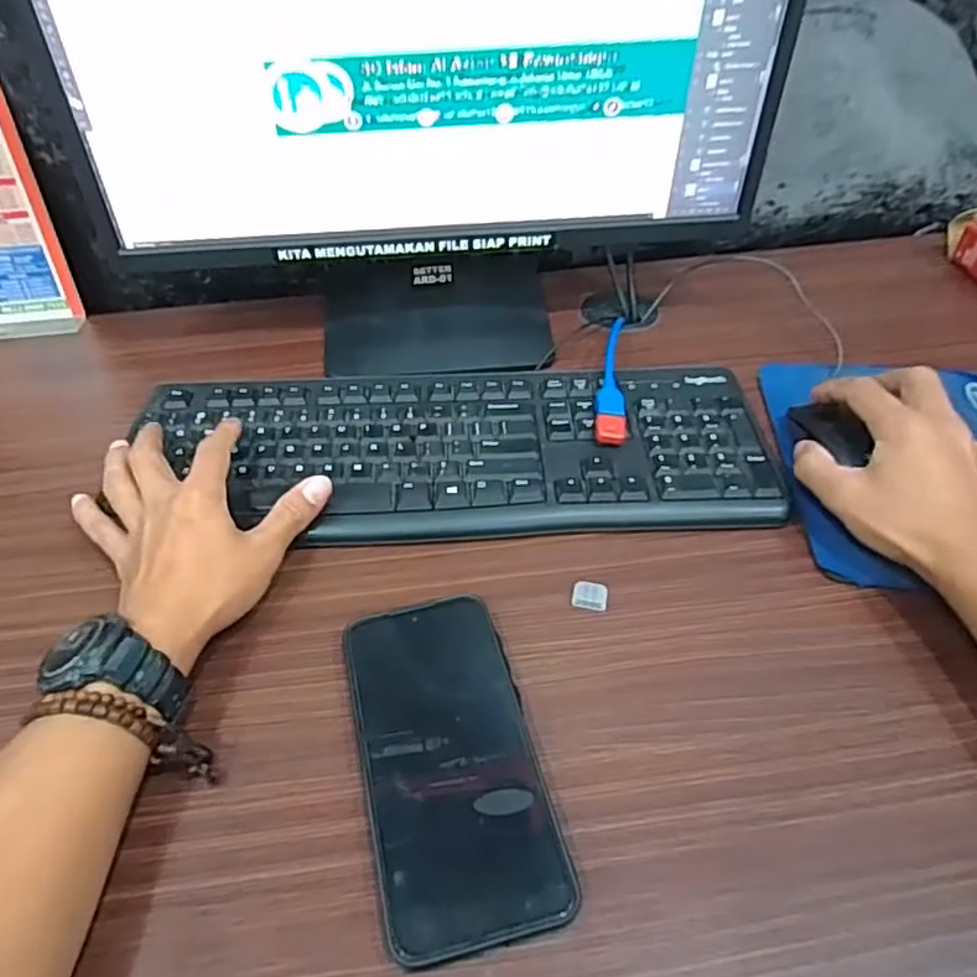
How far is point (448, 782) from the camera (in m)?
0.326
